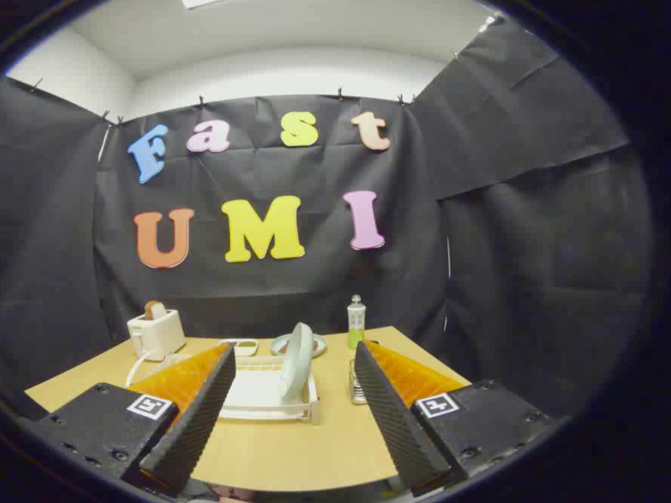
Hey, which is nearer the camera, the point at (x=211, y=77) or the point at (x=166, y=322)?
the point at (x=166, y=322)
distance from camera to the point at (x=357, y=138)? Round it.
1.11 metres
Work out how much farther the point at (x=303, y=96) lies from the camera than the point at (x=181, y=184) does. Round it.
0.15 metres
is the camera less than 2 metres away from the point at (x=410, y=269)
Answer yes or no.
yes
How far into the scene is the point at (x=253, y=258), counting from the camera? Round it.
0.99 metres
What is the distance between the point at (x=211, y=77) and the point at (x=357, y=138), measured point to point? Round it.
1.04 metres
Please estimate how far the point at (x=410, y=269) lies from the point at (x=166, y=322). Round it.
1.05 metres
